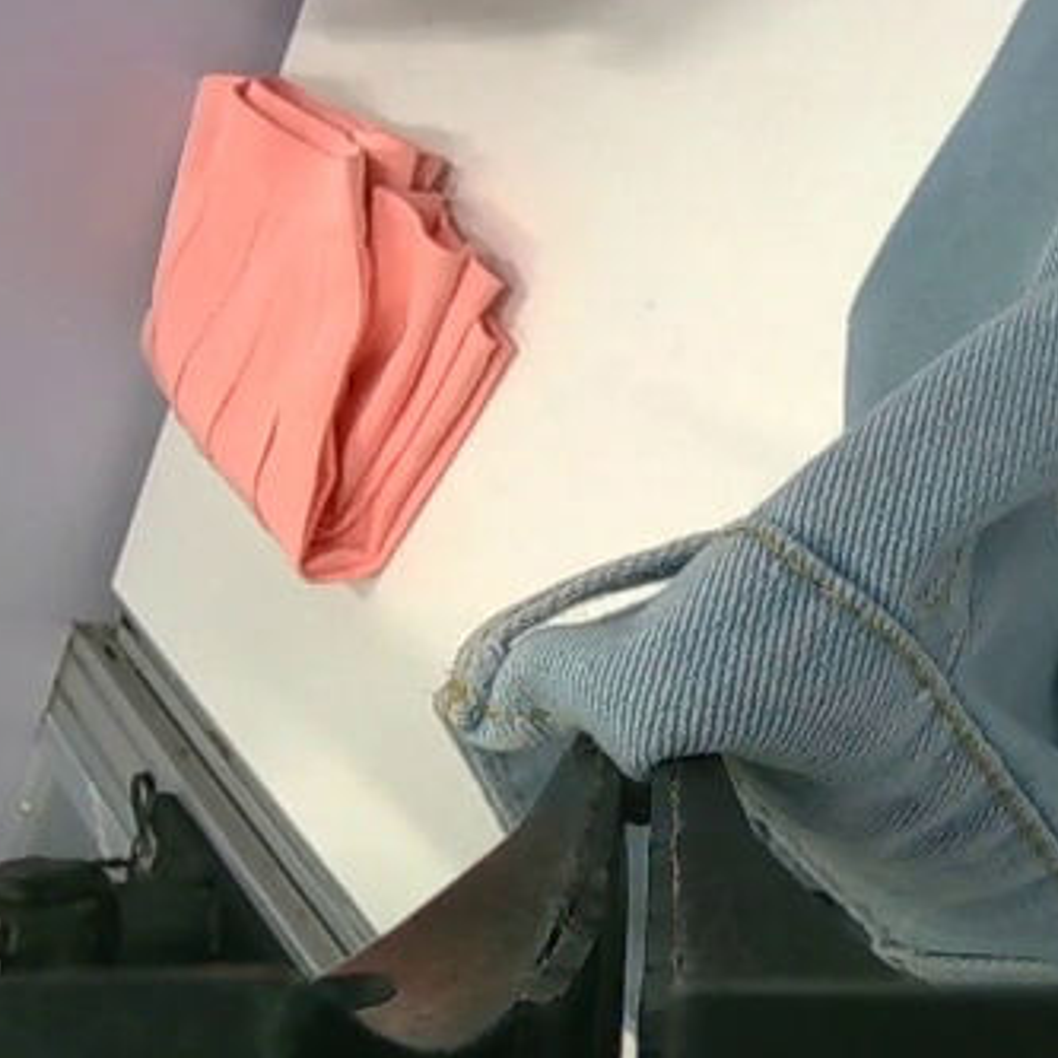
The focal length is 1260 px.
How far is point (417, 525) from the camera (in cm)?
60.8
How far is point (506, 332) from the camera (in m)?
0.579
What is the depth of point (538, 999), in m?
0.071
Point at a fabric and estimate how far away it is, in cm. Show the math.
Location: (328, 347)
Edge pixels: (221, 472), (400, 139)
Span in the image = sqrt((400 - 221)^2 + (472 - 139)^2) = 378 px
True span: about 19.5 cm
Distance from the camera = focal length * true span / span in the image = 1260 * 19.5 / 378 = 65.0 cm
